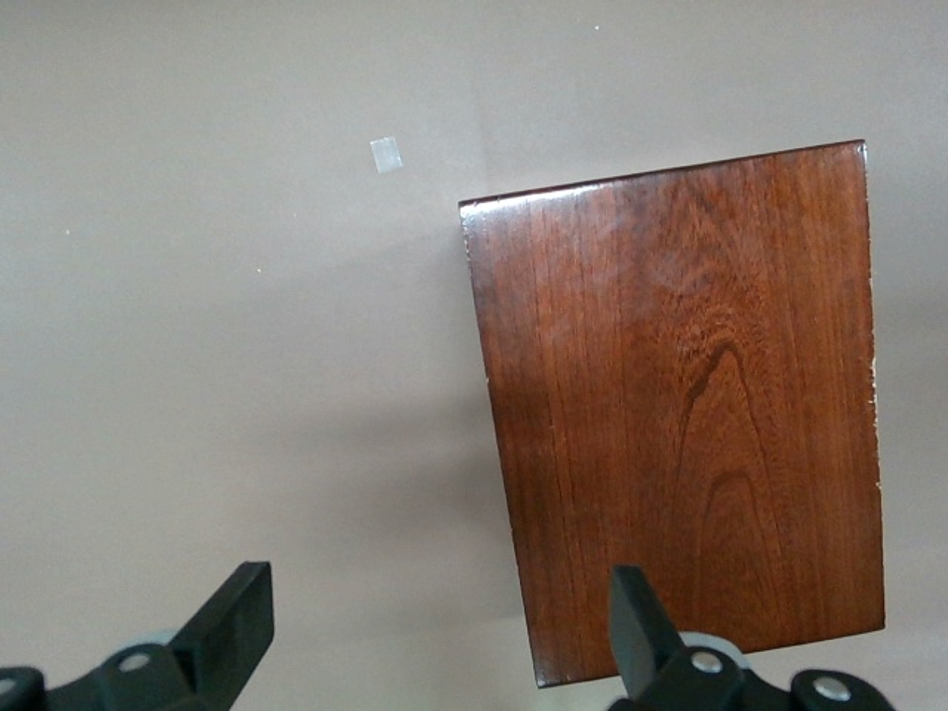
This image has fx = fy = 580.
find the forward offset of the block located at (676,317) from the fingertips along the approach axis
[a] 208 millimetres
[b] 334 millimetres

a

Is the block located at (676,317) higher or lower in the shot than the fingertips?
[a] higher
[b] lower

a

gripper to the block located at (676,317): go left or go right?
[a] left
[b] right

b

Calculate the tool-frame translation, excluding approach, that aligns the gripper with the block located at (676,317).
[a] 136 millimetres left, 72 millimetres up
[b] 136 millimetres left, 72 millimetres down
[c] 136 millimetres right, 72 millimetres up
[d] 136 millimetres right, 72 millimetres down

c

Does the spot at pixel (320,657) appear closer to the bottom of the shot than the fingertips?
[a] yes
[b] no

a

